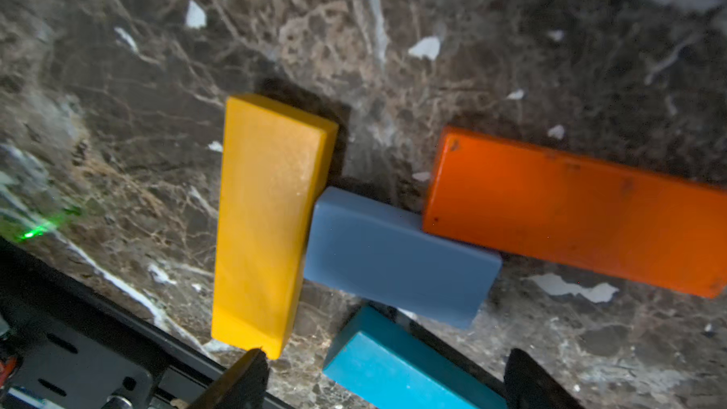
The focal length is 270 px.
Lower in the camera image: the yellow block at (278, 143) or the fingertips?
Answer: The fingertips are lower in the camera image.
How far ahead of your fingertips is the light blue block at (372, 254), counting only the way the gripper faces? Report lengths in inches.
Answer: About 0.3 inches.
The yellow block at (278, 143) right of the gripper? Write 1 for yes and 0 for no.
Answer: 0
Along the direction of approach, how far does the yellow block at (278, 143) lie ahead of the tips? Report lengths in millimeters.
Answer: Estimated 13 millimeters.
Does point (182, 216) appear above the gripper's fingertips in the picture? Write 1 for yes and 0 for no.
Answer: 1.
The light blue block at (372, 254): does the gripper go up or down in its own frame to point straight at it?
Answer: The gripper should go up.
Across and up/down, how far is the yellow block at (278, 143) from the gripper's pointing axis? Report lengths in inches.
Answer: You'd move 1.2 inches to the left and 2.7 inches up.
